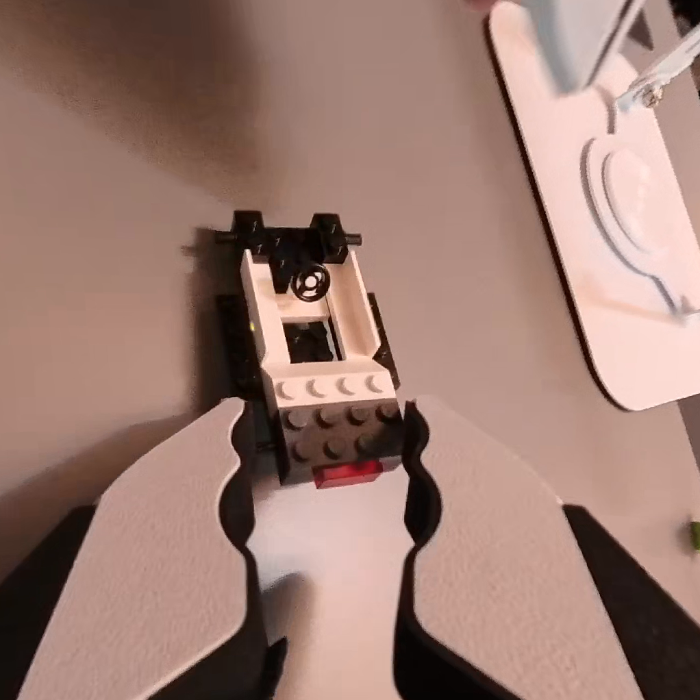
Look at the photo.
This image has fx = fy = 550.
Less than 32 cm between the lens and the surface at [612, 529]? -> yes
Tell me the distance from the camera to the surface at [81, 231]. -> 15.0 cm
What distance separates the surface at [478, 278] from the camera? -> 24.6 cm
